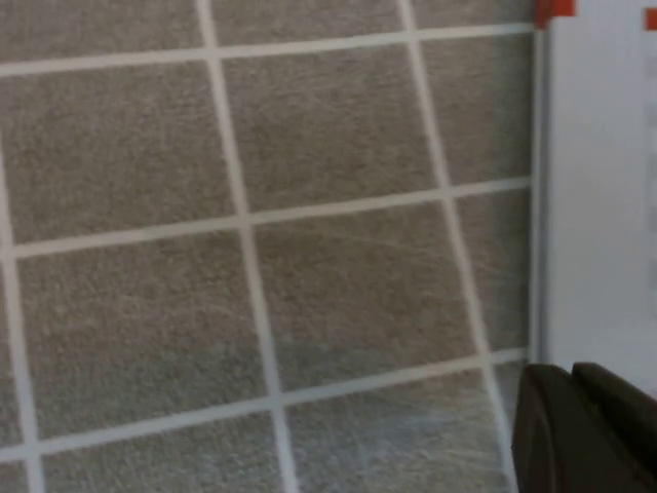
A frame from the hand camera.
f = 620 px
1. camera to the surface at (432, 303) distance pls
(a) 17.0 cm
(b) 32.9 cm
a
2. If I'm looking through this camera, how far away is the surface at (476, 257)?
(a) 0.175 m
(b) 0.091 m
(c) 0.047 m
a
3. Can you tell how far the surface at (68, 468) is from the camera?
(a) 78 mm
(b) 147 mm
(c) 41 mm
b
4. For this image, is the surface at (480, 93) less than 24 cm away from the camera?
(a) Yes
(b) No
a
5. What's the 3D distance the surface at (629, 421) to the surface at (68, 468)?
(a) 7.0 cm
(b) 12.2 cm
b
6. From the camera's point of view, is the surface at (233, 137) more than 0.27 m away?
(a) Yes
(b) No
b
